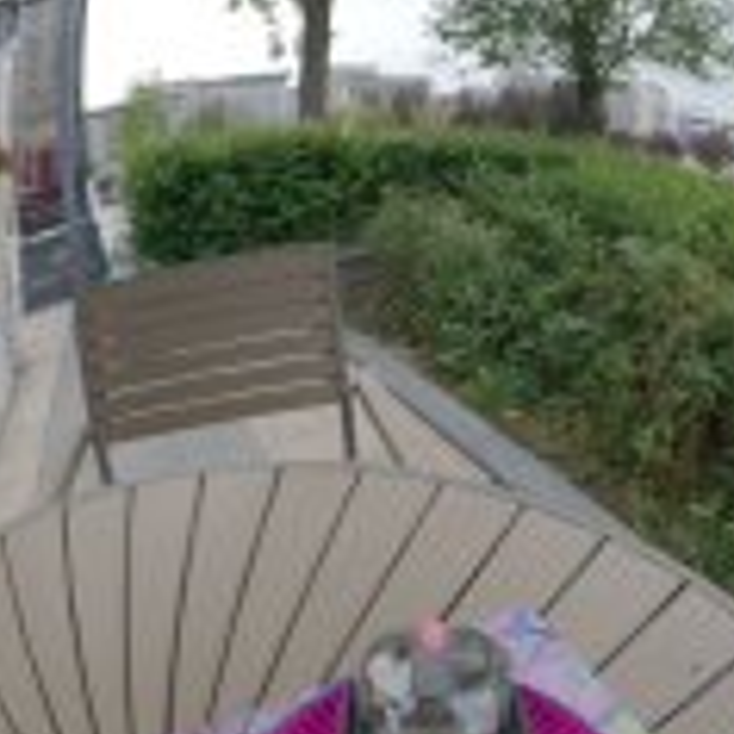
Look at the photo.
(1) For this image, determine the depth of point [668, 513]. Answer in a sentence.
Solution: The camera's distance to point [668, 513] comes out to 1.44 m.
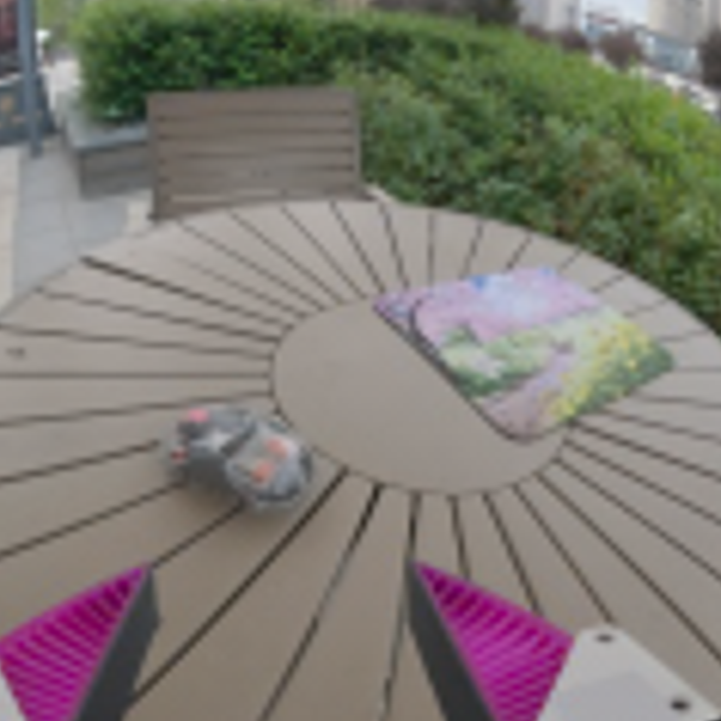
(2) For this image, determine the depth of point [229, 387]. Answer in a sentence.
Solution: The camera's distance to point [229, 387] comes out to 0.40 m.
